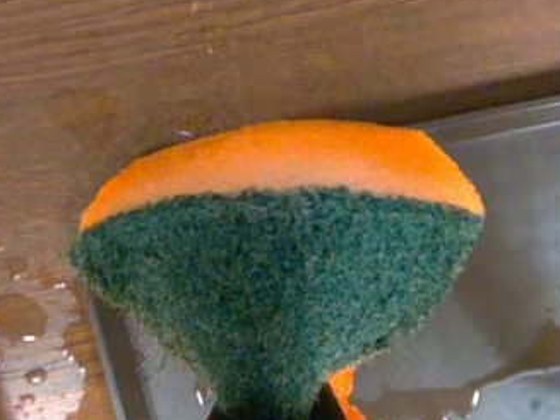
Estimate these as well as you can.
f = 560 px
1. Estimate how far from the lens the point at 350,302 is. Tell me briefly.
7.5 centimeters.
2. Estimate how far from the lens the point at 482,170 is. Tell me briefly.
29.8 centimeters.
3. Estimate how far from the lens the point at 216,196 is. Tell me briefly.
7.0 centimeters.
